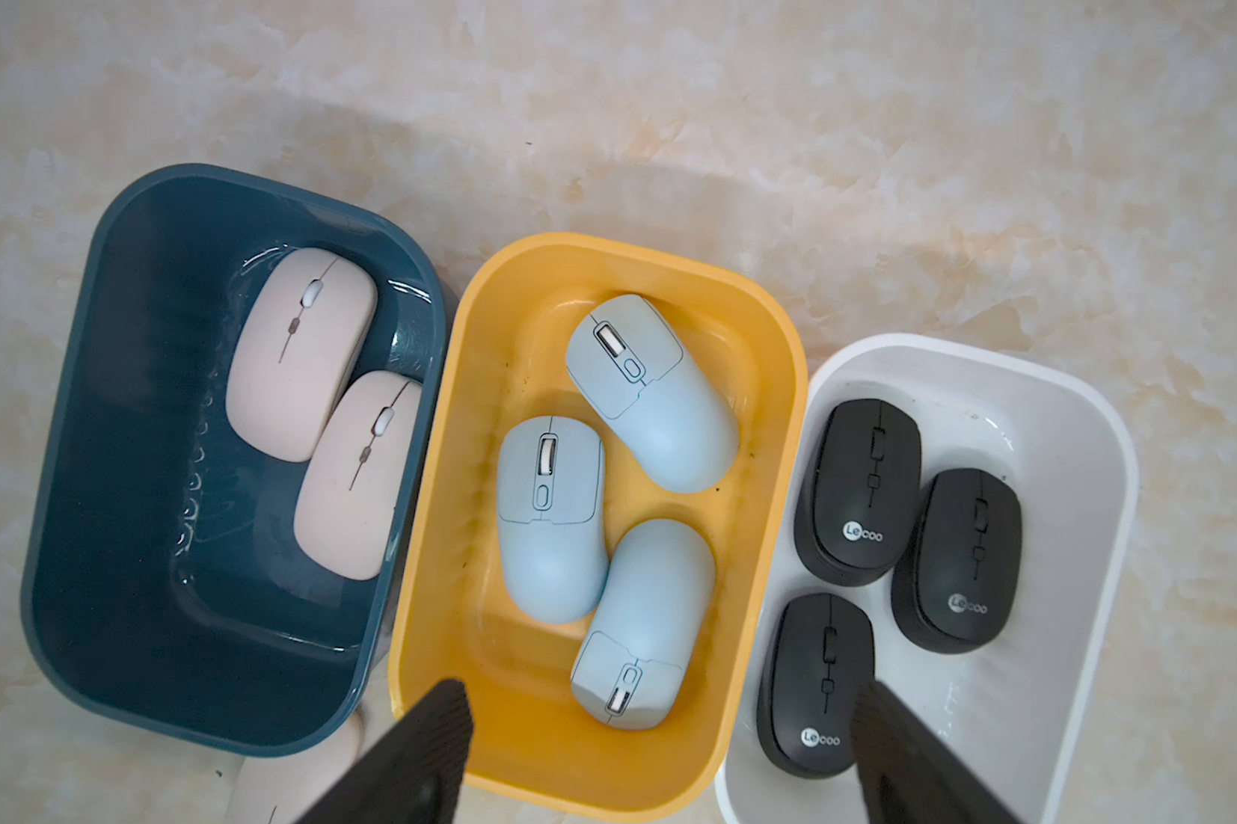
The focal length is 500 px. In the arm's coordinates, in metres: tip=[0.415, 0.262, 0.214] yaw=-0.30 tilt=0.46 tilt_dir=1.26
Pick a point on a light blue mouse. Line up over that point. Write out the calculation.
Light blue mouse: at (550, 456)
Where the gripper would land: (664, 532)
Gap right in the picture ≈ -0.060 m
Gap up in the picture ≈ 0.039 m
Picture right, in the arm's axes = (cos(yaw), sin(yaw)) = (cos(-0.30), sin(-0.30)) = (0.955, -0.296)
Picture up, in the arm's axes = (-sin(yaw), cos(yaw)) = (0.296, 0.955)
Move = gap right × picture right + gap up × picture up = -0.060 × (0.955, -0.296) + 0.039 × (0.296, 0.955) = (-0.046, 0.055) m
Goal = tip + move = (0.415, 0.262) + (-0.046, 0.055) = (0.369, 0.317) m
Length of the move = √((-0.046)² + 0.055²) = 0.072 m
Lined up already (within 0.02 m)? 0.072 ≥ 0.02, so no
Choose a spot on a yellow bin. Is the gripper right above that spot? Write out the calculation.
Yellow bin: at (545, 755)
Where the gripper would land: (664, 532)
Gap right in the picture ≈ -0.059 m
Gap up in the picture ≈ -0.102 m
Picture right, in the arm's axes = (cos(yaw), sin(yaw)) = (cos(-0.30), sin(-0.30)) = (0.955, -0.296)
Picture up, in the arm's axes = (-sin(yaw), cos(yaw)) = (0.296, 0.955)
Move = gap right × picture right + gap up × picture up = -0.059 × (0.955, -0.296) + (-0.102) × (0.296, 0.955) = (-0.087, -0.080) m
Goal = tip + move = (0.415, 0.262) + (-0.087, -0.080) = (0.328, 0.182) m
Length of the move = √((-0.087)² + (-0.080)²) = 0.118 m
Lined up (within 0.02 m)? 0.118 ≥ 0.02, so no
